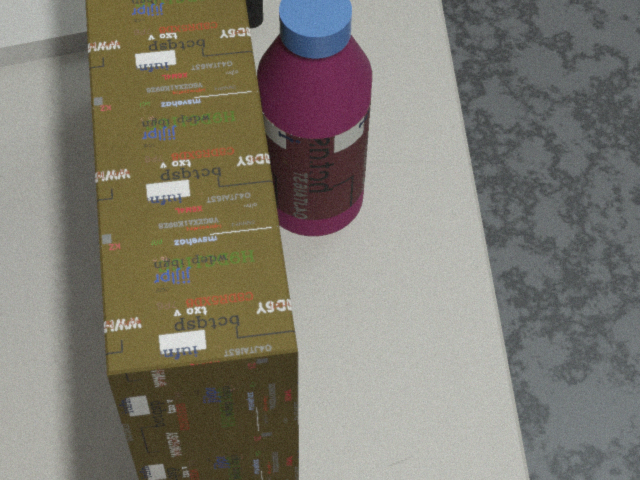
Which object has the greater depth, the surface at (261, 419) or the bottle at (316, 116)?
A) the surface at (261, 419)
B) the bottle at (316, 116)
B) the bottle at (316, 116)

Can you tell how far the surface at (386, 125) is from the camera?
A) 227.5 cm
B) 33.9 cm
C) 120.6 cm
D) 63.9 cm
D) 63.9 cm

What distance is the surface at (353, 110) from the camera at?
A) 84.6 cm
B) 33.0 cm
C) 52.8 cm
C) 52.8 cm

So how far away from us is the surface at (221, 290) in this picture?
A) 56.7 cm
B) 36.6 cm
B) 36.6 cm

